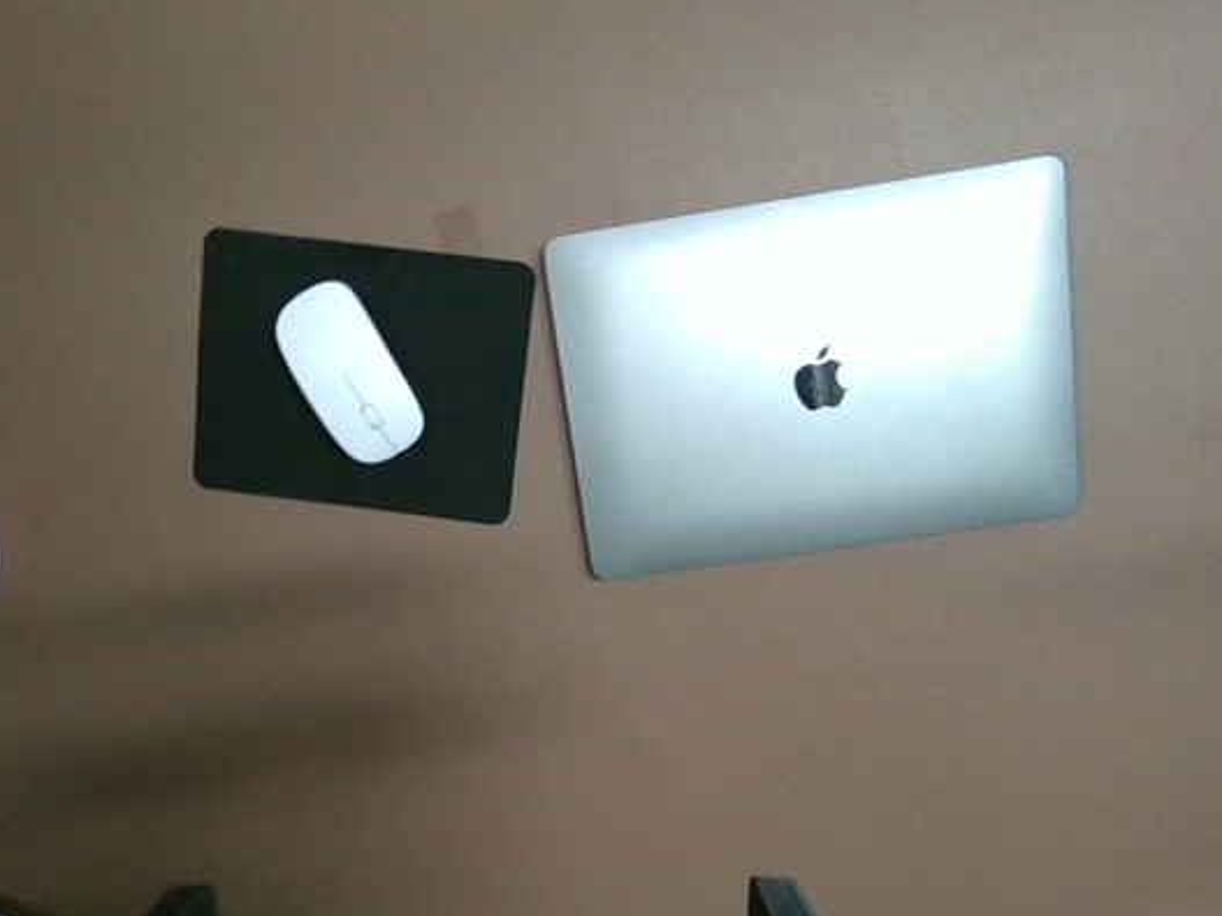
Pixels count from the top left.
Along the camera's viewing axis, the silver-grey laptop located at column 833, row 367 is 538 mm out.
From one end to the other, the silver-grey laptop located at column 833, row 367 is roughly 302 mm.
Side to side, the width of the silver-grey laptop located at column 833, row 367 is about 208 mm.
